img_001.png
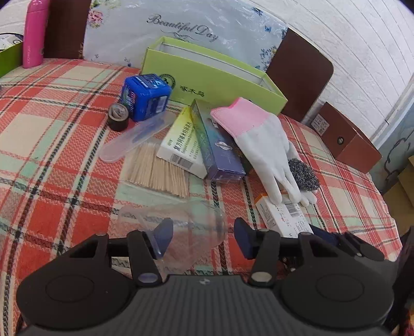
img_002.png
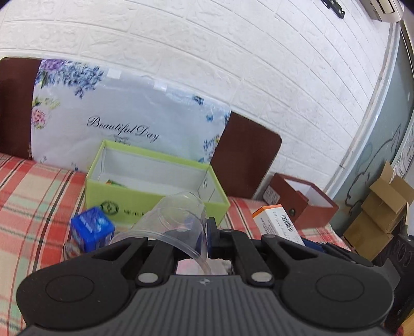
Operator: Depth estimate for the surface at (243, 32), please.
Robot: approximately 37.1 cm
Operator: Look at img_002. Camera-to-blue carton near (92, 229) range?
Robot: approximately 23.9 cm
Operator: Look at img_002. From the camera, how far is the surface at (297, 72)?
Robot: approximately 46.9 cm
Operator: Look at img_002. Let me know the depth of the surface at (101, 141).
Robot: approximately 39.6 cm
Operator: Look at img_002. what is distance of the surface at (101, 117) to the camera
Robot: approximately 36.6 cm
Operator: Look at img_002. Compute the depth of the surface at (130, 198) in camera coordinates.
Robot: approximately 31.1 cm
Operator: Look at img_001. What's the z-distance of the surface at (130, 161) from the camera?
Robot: approximately 21.4 cm
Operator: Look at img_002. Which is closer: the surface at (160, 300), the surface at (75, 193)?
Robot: the surface at (160, 300)
